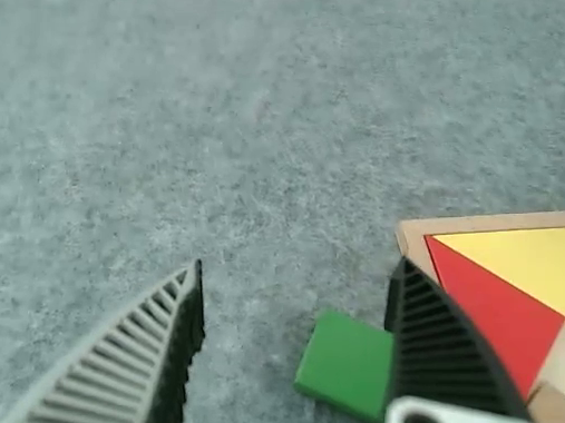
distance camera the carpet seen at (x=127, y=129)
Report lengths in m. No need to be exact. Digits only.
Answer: 0.25
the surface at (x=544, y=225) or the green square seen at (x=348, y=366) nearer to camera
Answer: green square seen at (x=348, y=366)
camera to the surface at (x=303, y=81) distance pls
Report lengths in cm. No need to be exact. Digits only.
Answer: 28
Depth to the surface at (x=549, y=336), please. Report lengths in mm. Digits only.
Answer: 204
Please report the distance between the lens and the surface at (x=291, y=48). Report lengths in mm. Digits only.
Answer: 293
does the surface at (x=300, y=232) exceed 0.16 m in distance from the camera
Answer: Yes.
